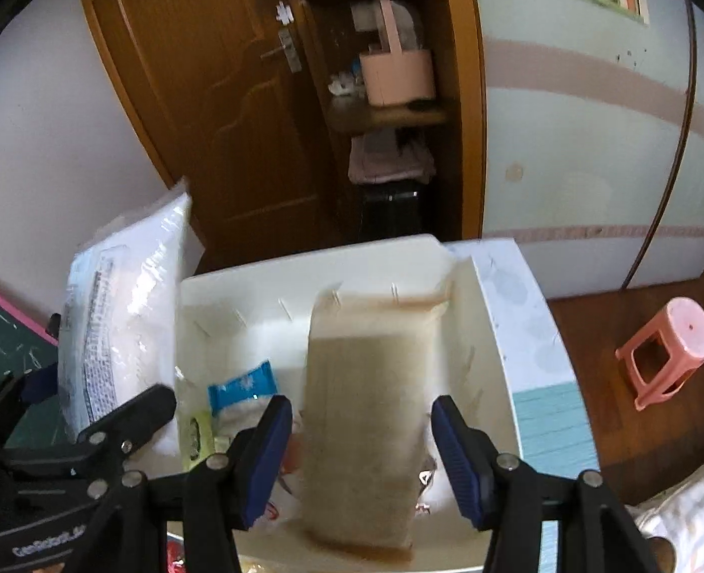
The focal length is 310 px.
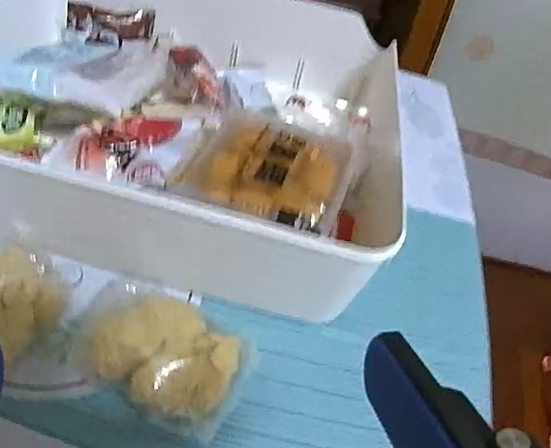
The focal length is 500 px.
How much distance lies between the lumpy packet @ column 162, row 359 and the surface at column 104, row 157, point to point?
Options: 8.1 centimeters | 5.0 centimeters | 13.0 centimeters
13.0 centimeters
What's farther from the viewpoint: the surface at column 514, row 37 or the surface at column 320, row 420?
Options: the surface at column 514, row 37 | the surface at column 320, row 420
the surface at column 514, row 37
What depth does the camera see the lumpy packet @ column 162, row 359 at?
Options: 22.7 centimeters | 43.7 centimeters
22.7 centimeters
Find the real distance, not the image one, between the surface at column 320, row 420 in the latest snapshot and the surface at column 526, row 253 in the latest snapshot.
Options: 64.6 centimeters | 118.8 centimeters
118.8 centimeters
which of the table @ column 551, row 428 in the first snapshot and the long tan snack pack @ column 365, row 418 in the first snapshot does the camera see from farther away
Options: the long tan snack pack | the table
the table
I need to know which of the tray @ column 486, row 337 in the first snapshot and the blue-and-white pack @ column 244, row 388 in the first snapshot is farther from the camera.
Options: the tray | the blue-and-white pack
the blue-and-white pack
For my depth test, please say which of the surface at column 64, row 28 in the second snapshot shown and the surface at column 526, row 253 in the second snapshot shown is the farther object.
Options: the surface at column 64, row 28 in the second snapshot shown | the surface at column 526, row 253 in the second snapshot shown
the surface at column 526, row 253 in the second snapshot shown
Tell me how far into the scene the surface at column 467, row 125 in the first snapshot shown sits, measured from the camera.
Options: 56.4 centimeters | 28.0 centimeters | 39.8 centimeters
56.4 centimeters
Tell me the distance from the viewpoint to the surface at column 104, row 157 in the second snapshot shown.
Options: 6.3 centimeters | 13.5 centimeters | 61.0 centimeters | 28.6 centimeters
28.6 centimeters
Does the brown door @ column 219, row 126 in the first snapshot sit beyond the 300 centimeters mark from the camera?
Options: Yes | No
No
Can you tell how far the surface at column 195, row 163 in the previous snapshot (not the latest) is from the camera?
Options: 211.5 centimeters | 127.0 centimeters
127.0 centimeters
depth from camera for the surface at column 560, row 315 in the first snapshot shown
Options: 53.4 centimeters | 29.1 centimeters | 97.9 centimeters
97.9 centimeters
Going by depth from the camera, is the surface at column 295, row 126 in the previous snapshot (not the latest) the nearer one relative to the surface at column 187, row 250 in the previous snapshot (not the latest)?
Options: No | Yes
Yes
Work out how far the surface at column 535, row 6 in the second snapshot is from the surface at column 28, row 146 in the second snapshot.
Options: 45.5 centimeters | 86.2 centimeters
86.2 centimeters
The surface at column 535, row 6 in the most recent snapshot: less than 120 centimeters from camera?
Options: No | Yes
Yes
